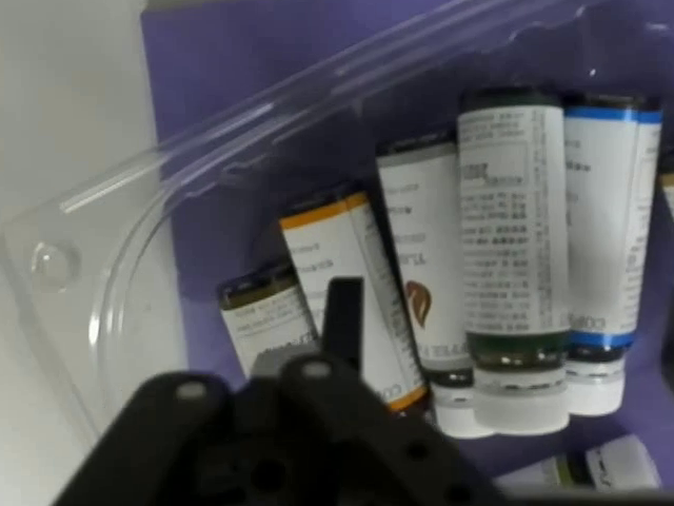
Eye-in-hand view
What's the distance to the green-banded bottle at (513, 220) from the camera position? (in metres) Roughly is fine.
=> 0.18 metres
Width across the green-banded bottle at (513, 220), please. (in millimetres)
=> 25 millimetres
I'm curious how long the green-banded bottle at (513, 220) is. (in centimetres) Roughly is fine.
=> 8 centimetres
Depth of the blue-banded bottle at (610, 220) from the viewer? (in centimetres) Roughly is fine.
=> 18 centimetres
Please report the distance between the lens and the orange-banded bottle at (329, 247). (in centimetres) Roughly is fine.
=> 19 centimetres
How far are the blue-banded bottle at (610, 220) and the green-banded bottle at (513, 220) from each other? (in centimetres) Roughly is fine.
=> 2 centimetres
